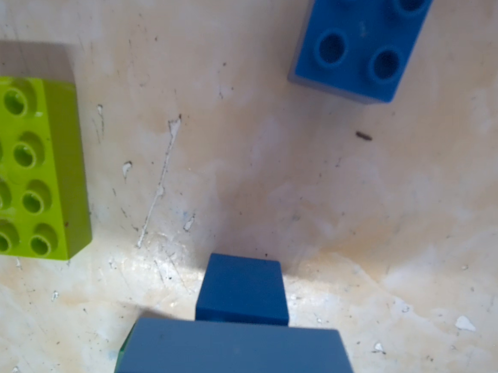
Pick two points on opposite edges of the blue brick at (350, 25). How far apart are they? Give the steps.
Actual span ≈ 3.1 cm
Edges: (310, 13), (413, 44)
Apparent span = √((413 - 310)² + (44 - 13)²) = 108 px
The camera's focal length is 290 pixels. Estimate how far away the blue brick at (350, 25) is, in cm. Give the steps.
Depth = focal length · actual span / apparent span = 290 · 3.1 / 108 = 8.3 cm
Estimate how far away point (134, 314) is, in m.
0.15
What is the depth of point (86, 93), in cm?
11.4
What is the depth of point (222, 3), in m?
0.10
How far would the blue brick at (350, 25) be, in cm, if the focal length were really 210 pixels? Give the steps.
Depth = focal length · actual span / apparent span = 210 · 3.1 / 108 = 6.0 cm
